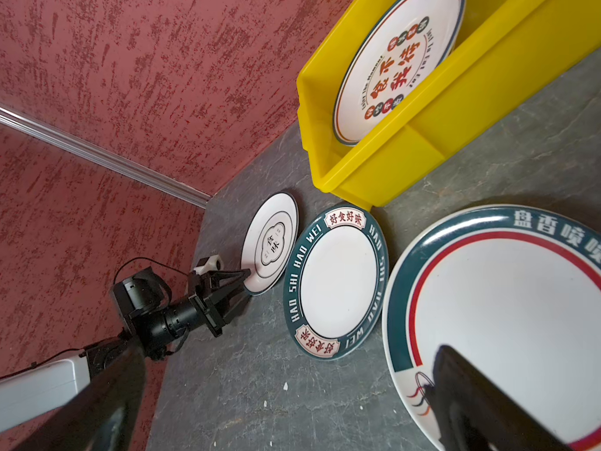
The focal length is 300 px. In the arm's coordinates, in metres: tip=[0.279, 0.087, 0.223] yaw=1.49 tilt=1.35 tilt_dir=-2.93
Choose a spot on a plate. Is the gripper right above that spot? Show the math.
Plate: at (410, 42)
Where the gripper would land: (540, 422)
Error right in the image ~ 0.063 m, ignoring height (the point only appears left of the landing spot because of the viewpoint)
Error up in the image ~ 0.345 m
Image right, in the arm's axes = (cos(yaw), sin(yaw)) = (cos(1.49), sin(1.49)) = (0.081, 0.997)
Image up, in the arm's axes = (-sin(yaw), cos(yaw)) = (-0.997, 0.081)
Move = error right * image right + error up * image up = 0.063 * (0.081, 0.997) + 0.345 * (-0.997, 0.081) = (-0.339, 0.091) m
Goal = tip + move = (0.279, 0.087) + (-0.339, 0.091) = (-0.060, 0.178) m
Length of the move = sqrt((-0.339)**2 + 0.091**2) = 0.351 m
Lined up (within 0.02 m)? 0.351 >= 0.02, so no
